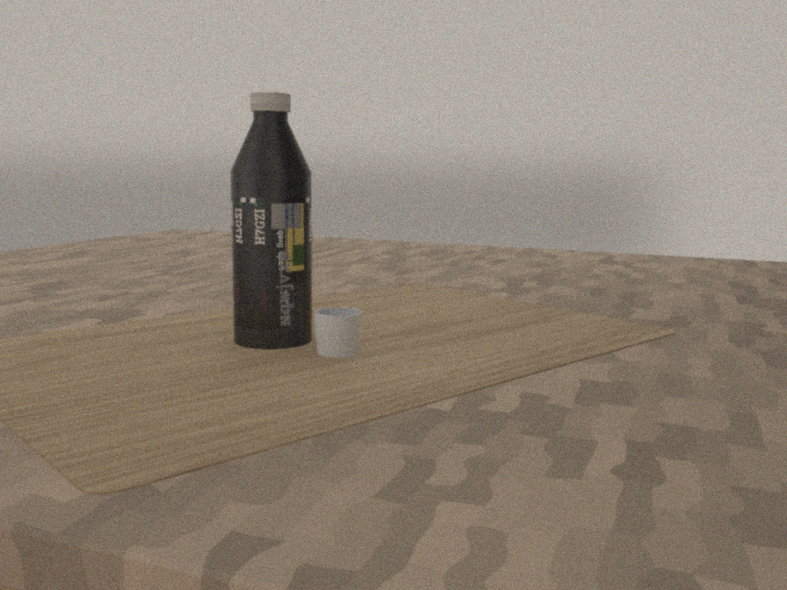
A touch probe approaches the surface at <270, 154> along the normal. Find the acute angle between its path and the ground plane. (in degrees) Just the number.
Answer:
25
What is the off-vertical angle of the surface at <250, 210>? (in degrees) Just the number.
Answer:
0
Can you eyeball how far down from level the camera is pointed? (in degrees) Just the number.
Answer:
10
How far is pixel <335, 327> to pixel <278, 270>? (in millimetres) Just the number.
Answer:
62
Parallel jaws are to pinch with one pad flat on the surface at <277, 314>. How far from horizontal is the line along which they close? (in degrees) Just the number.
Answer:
0
